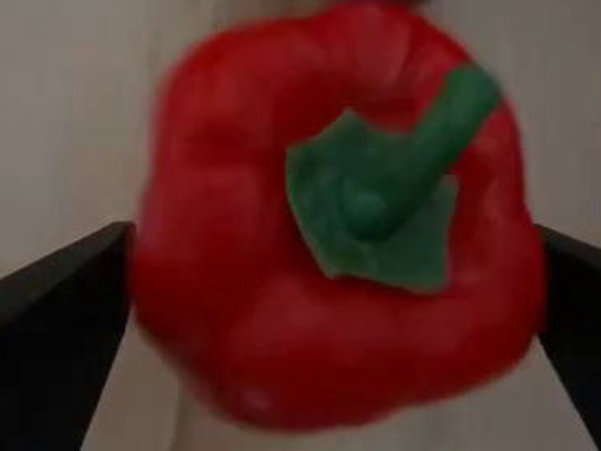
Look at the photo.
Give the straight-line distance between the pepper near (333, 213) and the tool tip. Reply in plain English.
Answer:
Straight-line range from the fingertips to the pepper near (333, 213): 3.3 centimetres.
